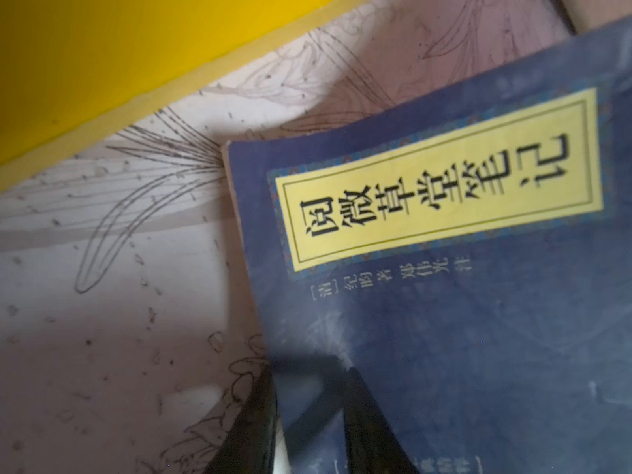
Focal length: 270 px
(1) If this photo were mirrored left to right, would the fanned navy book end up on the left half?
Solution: yes
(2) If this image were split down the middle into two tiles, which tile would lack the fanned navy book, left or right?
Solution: left
